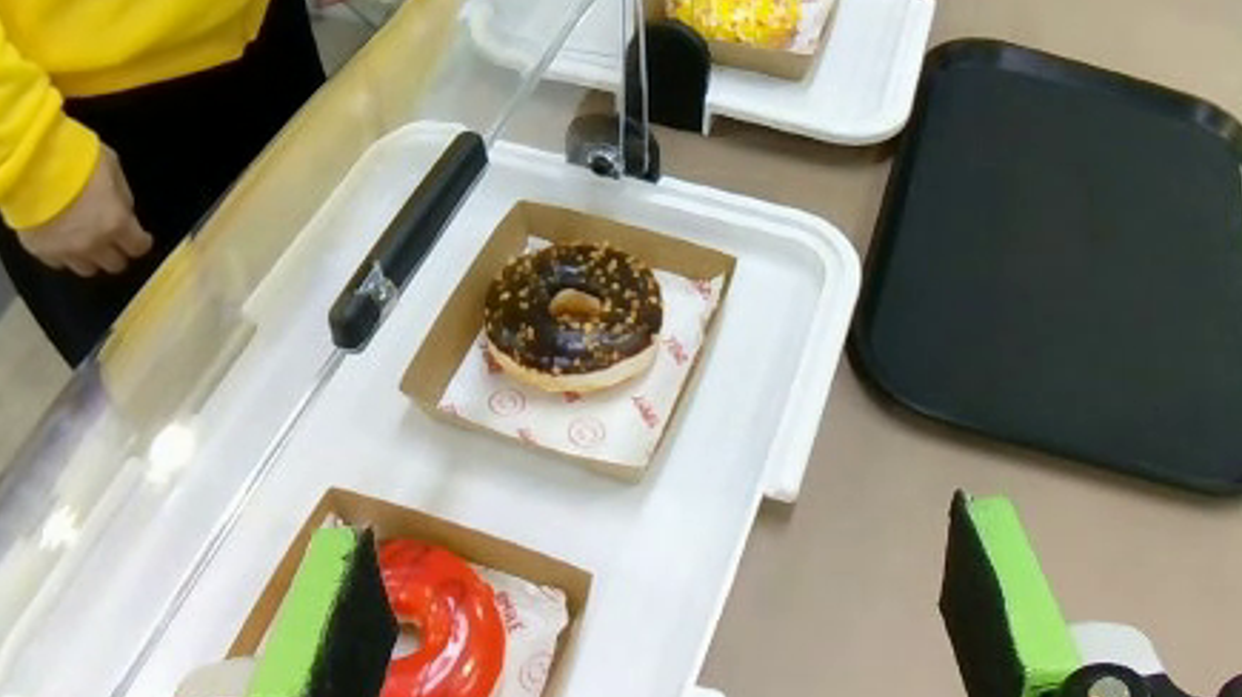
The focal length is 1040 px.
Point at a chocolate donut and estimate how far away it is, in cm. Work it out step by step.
Location: (575, 307)
Edge pixels: (486, 318), (660, 318)
Span in the image = 660 - 486 = 174 px
Real span ≈ 8.9 cm
Distance = focal length · real span / span in the image = 1040 · 8.9 / 174 = 53.2 cm
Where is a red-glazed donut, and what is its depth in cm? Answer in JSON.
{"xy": [435, 687], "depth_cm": 38.4}
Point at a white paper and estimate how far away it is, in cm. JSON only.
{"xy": [615, 424], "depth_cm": 50.7}
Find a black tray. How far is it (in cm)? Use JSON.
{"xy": [1072, 278], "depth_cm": 57.0}
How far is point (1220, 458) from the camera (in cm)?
47.7
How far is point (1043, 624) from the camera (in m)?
0.104
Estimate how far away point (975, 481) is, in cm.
48.0
